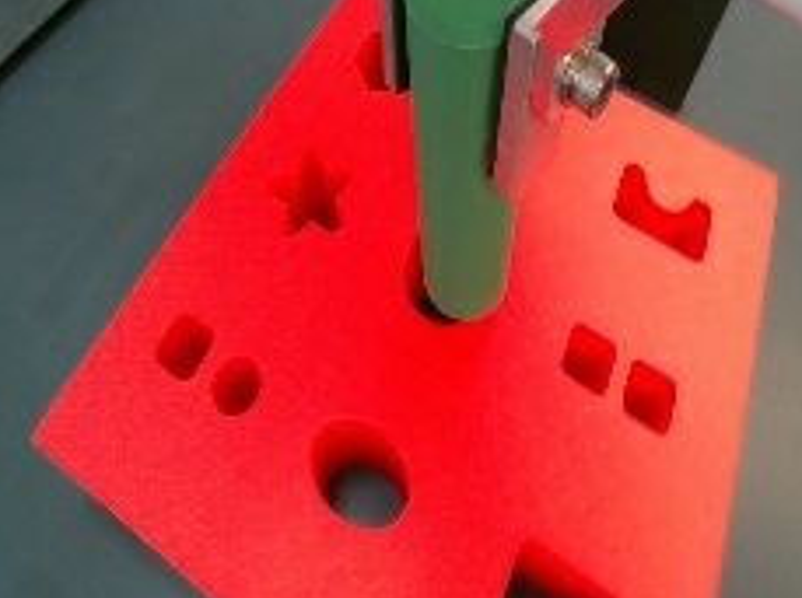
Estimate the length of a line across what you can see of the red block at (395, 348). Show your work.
Actual size ≈ 22.5 cm
Opposite edges: (174, 238), (725, 513)
Size in pixels = √((725 − 174)² + (513 − 238)²) = 616 px
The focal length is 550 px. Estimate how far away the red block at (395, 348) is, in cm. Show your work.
Distance from the camera = focal length × actual size / size in pixels = 550 × 22.5 / 616 = 20.1 cm
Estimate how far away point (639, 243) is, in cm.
23.5
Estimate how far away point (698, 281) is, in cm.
22.9
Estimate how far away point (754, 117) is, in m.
0.336
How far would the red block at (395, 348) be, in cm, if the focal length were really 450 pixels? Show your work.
Distance from the camera = focal length × actual size / size in pixels = 450 × 22.5 / 616 = 16.4 cm
